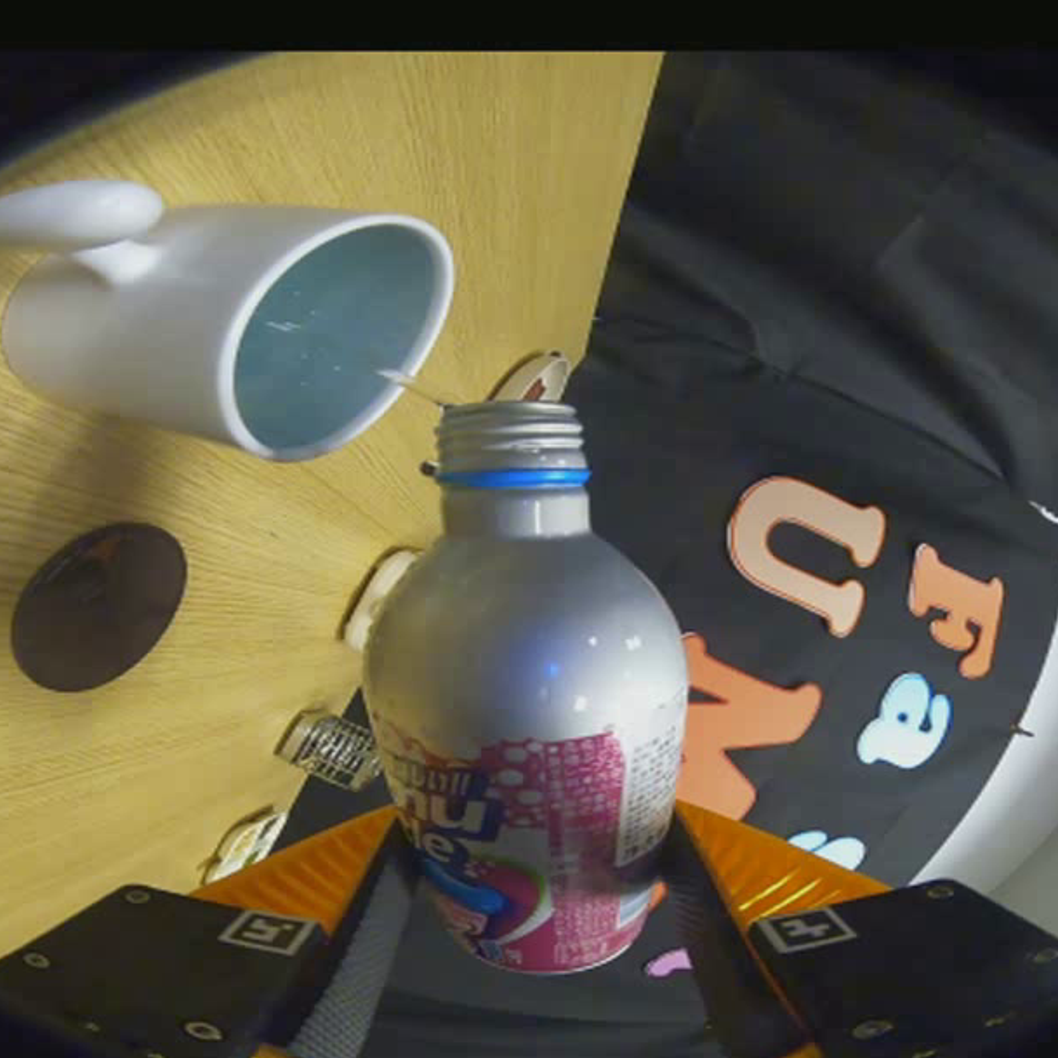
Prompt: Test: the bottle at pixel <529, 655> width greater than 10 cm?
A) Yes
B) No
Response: B)

